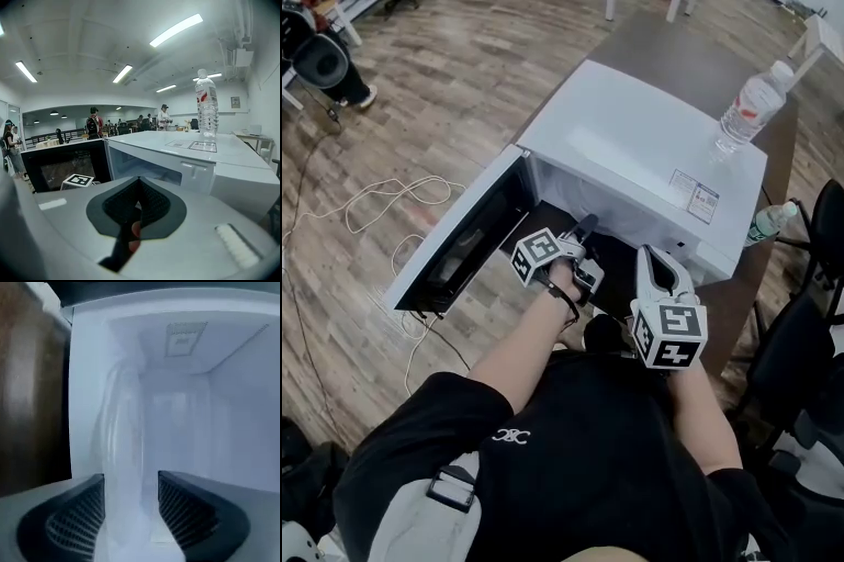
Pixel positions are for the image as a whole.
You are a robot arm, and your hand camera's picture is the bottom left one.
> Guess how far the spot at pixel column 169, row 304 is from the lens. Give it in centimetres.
Its depth is about 9.5cm.
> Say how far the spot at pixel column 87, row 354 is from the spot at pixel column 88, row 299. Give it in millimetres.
It comes to 45mm.
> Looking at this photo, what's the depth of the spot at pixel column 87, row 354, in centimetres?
Roughly 10.0cm.
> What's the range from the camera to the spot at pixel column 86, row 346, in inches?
Looks like 3.9in.
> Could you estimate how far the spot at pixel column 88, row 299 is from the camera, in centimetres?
About 8.8cm.
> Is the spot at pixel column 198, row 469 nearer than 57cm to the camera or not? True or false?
True
